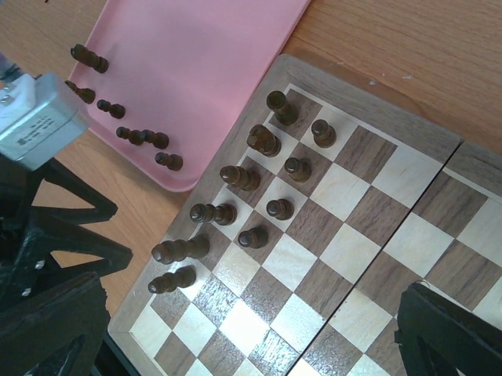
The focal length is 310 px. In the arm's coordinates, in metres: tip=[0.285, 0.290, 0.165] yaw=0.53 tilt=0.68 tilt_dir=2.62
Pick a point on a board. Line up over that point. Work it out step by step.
Board: at (260, 309)
Going straight down, the gripper lands at: (324, 259)
Gap right in the picture ≈ -0.047 m
Gap up in the picture ≈ -0.039 m
Picture right, in the arm's axes = (cos(yaw), sin(yaw)) = (cos(0.53), sin(0.53)) = (0.863, 0.506)
Picture up, in the arm's axes = (-sin(yaw), cos(yaw)) = (-0.506, 0.863)
Move = gap right × picture right + gap up × picture up = -0.047 × (0.863, 0.506) + (-0.039) × (-0.506, 0.863) = (-0.021, -0.057) m
Goal = tip + move = (0.285, 0.290) + (-0.021, -0.057) = (0.264, 0.233) m
Length of the move = √((-0.021)² + (-0.057)²) = 0.061 m
Lined up to begin with (within 0.02 m)? 0.061 ≥ 0.02, so no
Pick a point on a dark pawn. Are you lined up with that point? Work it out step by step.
Dark pawn: at (182, 278)
Going straight down, the gripper lands at: (324, 259)
Gap right in the picture ≈ -0.107 m
Gap up in the picture ≈ -0.018 m
Picture right, in the arm's axes = (cos(yaw), sin(yaw)) = (cos(0.53), sin(0.53)) = (0.863, 0.506)
Picture up, in the arm's axes = (-sin(yaw), cos(yaw)) = (-0.506, 0.863)
Move = gap right × picture right + gap up × picture up = -0.107 × (0.863, 0.506) + (-0.018) × (-0.506, 0.863) = (-0.083, -0.070) m
Goal = tip + move = (0.285, 0.290) + (-0.083, -0.070) = (0.202, 0.220) m
Length of the move = √((-0.083)² + (-0.070)²) = 0.109 m
Lined up (within 0.02 m)? 0.109 ≥ 0.02, so no
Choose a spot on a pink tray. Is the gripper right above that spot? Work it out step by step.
Pink tray: at (189, 60)
Going straight down, the gripper lands at: (324, 259)
Gap right in the picture ≈ -0.130 m
Gap up in the picture ≈ 0.183 m
Picture right, in the arm's axes = (cos(yaw), sin(yaw)) = (cos(0.53), sin(0.53)) = (0.863, 0.506)
Picture up, in the arm's axes = (-sin(yaw), cos(yaw)) = (-0.506, 0.863)
Move = gap right × picture right + gap up × picture up = -0.130 × (0.863, 0.506) + 0.183 × (-0.506, 0.863) = (-0.205, 0.092) m
Goal = tip + move = (0.285, 0.290) + (-0.205, 0.092) = (0.080, 0.382) m
Length of the move = √((-0.205)² + 0.092²) = 0.225 m
Lined up (within 0.02 m)? 0.225 ≥ 0.02, so no
